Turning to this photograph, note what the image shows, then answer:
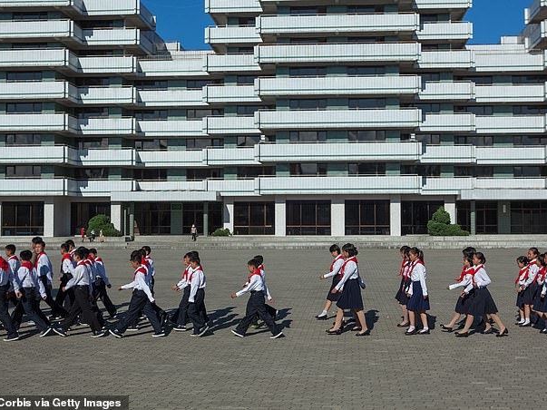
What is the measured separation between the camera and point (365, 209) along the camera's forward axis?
5467 cm

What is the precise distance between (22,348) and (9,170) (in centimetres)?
4839

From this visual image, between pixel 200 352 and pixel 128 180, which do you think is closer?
pixel 200 352

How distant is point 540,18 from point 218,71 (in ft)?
93.4

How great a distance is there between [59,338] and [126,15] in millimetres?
49154

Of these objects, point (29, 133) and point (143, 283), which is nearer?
point (143, 283)

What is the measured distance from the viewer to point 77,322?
14.6 meters

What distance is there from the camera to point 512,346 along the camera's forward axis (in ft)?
39.2

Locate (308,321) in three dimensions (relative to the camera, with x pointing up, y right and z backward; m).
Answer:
(-2.66, 0.81, -14.92)

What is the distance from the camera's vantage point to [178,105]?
58885 millimetres

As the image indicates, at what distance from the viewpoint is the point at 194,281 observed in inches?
515

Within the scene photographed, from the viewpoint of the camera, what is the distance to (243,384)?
9.29 m

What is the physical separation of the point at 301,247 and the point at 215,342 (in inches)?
1304

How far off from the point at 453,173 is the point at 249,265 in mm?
46573

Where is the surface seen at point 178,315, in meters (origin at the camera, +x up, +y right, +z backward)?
(-2.43, -2.10, -14.41)

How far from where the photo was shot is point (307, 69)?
54.9 metres

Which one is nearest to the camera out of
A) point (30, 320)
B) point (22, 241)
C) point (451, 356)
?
point (451, 356)

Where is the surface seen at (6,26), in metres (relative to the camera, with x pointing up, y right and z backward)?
(15.12, -22.62, -55.30)

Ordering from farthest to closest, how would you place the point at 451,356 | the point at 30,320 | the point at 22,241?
the point at 22,241
the point at 30,320
the point at 451,356

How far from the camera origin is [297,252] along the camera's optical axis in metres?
40.9

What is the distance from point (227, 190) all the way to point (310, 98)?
35.0 feet

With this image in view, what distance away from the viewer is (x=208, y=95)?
56.5 m

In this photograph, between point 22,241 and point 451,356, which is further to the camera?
point 22,241
